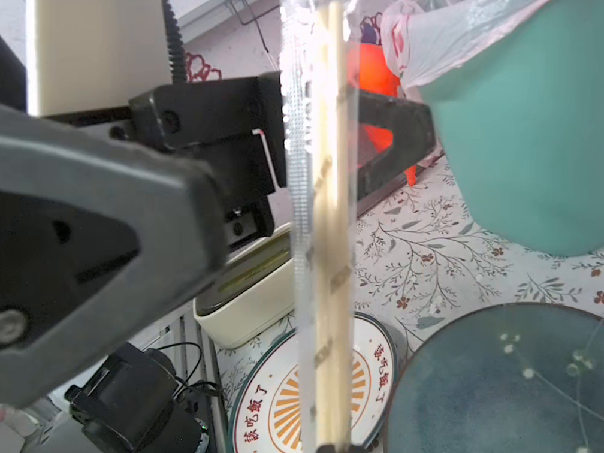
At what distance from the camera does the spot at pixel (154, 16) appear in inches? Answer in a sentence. From where the picture was taken, the spot at pixel (154, 16) is about 5.8 in away.
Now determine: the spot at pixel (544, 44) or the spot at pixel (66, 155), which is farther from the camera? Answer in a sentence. Seen from the camera, of the spot at pixel (544, 44) and the spot at pixel (66, 155) the further one is the spot at pixel (544, 44).
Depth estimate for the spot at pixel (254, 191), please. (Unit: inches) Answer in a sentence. Relative to the camera, the spot at pixel (254, 191) sits at a depth of 6.5 in.
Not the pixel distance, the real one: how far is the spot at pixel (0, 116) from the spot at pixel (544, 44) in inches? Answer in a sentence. The Euclidean distance from the spot at pixel (0, 116) to the spot at pixel (544, 44) measures 13.2 in.
